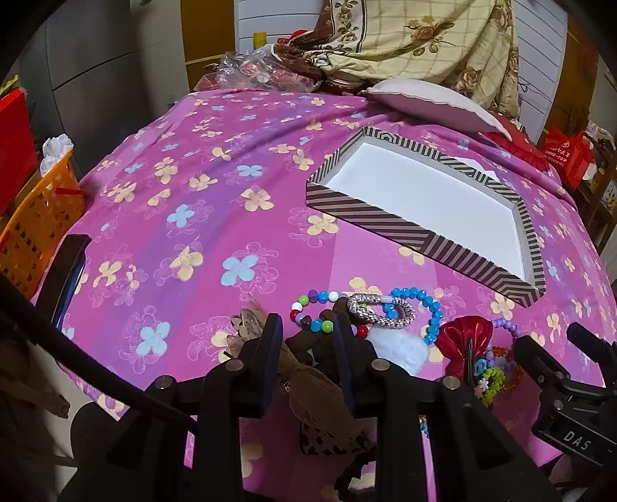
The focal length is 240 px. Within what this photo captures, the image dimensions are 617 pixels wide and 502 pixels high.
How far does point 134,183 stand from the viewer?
298mm

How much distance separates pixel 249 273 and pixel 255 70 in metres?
0.926

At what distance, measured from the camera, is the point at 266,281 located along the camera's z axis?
0.736 feet

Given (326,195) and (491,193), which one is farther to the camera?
(491,193)

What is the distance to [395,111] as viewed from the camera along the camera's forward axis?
525mm

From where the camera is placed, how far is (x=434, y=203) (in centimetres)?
30.6

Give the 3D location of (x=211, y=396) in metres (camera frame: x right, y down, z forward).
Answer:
(-0.030, 0.043, 0.060)

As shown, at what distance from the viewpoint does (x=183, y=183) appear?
30.9 cm

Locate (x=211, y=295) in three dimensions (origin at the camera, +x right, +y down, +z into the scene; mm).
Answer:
(-93, 35, 212)

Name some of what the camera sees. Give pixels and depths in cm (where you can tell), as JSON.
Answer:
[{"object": "floral cloth", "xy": [185, 216], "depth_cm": 27.5}, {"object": "silver band", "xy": [380, 309]}]

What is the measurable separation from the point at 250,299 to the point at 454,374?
0.647ft

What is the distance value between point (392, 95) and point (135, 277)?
600 mm

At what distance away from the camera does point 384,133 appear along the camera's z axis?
372 mm

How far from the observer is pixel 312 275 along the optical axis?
23.0cm

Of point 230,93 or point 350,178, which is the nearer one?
point 350,178

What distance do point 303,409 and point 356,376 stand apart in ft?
0.234

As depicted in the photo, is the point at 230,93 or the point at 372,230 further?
the point at 230,93

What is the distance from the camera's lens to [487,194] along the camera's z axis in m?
0.337
